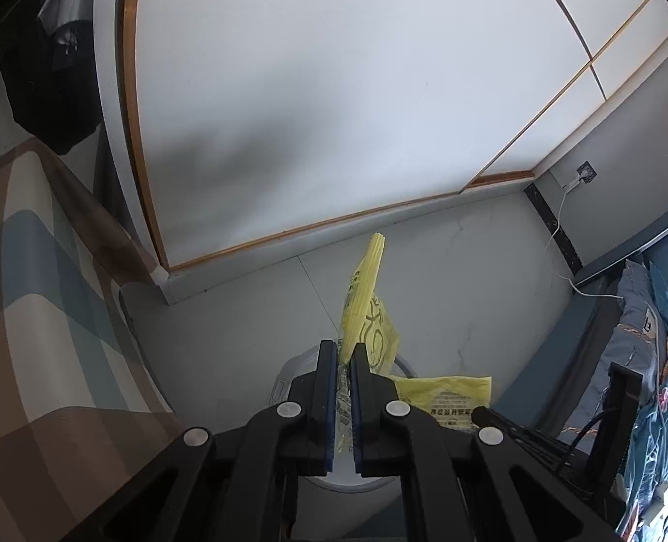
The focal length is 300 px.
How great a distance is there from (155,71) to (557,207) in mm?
1585

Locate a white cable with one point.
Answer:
[606, 296]

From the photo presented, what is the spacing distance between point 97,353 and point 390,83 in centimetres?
38.5

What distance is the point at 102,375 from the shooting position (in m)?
0.148

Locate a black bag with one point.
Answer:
(45, 84)

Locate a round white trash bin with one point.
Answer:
(287, 377)

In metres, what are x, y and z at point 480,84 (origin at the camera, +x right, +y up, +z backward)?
(0.220, 0.286, -0.349)

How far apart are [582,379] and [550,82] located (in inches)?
24.58

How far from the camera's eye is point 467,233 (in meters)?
0.919

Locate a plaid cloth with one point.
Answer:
(26, 287)

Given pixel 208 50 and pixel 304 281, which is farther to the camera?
pixel 304 281

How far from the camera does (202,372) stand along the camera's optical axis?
49.6cm

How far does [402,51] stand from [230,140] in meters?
0.203

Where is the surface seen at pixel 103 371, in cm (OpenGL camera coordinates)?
(-16.2, -6.9, -15.4)

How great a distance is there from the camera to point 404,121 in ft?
1.233

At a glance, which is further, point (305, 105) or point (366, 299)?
point (305, 105)

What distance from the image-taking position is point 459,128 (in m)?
0.456

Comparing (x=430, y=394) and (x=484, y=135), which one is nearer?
(x=430, y=394)

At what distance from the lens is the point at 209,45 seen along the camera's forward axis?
16.0 centimetres

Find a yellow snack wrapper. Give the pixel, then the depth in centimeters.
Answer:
(366, 307), 13.2 centimeters

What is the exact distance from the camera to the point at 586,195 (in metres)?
0.986

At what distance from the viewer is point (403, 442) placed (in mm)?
68
